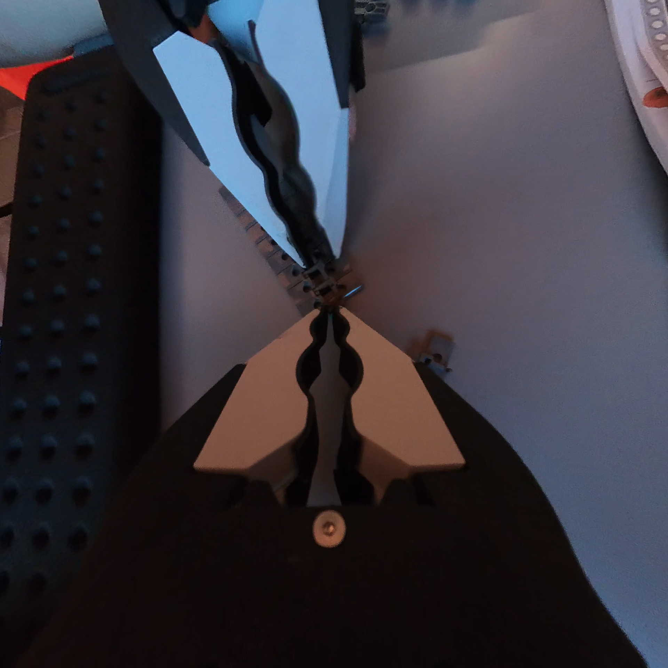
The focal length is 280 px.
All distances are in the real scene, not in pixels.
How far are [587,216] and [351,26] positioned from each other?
138mm

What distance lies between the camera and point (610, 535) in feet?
0.400

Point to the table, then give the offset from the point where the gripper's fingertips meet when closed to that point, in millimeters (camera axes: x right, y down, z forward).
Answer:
(506, 253), offset (91, -29, -7)

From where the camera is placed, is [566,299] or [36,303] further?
[36,303]

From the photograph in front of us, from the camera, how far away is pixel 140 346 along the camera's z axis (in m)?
0.163

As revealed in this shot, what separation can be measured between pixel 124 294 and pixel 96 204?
6.1cm

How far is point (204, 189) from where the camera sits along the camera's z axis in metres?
0.184

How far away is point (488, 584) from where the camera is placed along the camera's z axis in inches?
1.72

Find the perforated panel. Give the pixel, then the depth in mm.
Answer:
(65,289), 165 mm

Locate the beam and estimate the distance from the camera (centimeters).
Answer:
[267, 249], 17.0 centimeters

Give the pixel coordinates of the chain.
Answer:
[327,281]

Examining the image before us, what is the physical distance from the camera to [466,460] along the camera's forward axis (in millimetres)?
65

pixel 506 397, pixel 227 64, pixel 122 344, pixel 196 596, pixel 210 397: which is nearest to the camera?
pixel 196 596

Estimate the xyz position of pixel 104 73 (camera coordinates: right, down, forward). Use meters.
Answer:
(-0.151, -0.172, 0.185)

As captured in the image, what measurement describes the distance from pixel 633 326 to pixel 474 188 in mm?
101

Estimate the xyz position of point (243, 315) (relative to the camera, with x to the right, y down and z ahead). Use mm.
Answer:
(-54, -11, 167)

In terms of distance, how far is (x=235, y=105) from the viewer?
11.5cm

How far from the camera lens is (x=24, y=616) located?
13.9 centimetres

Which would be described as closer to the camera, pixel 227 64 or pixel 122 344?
pixel 227 64

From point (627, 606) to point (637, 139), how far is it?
216 mm

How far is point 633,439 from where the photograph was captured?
0.125m
